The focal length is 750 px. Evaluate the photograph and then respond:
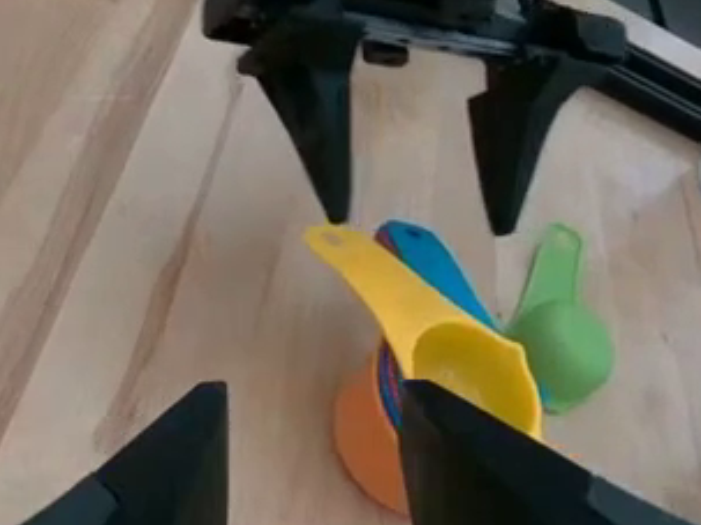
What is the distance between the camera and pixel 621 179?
611 millimetres

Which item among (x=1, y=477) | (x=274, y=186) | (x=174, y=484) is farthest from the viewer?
(x=274, y=186)

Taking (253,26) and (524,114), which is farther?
(524,114)

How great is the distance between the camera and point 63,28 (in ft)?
1.38

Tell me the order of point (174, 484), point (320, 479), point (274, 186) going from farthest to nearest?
point (274, 186) > point (320, 479) > point (174, 484)

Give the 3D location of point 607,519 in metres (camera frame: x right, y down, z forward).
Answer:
(0.022, 0.022, 0.068)

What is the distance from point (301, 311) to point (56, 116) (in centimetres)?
16.5

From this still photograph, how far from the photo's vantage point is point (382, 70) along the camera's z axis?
21.62 inches

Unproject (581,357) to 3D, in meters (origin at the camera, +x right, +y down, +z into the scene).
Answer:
(0.123, 0.052, 0.427)

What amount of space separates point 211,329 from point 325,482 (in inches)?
3.44

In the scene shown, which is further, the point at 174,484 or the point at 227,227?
the point at 227,227

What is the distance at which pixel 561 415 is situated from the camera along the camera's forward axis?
16.99 inches

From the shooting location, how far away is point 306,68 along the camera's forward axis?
0.929 ft

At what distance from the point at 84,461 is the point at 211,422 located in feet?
0.74

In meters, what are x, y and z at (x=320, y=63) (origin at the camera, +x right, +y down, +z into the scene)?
(-0.012, -0.074, 0.282)

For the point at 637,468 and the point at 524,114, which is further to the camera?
the point at 637,468

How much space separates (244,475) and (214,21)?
0.615ft

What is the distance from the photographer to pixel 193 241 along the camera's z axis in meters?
0.38

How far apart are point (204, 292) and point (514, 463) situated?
11.61 inches

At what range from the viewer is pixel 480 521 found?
0.261 ft

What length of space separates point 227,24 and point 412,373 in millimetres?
155

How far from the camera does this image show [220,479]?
8.8 cm

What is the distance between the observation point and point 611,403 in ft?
1.50
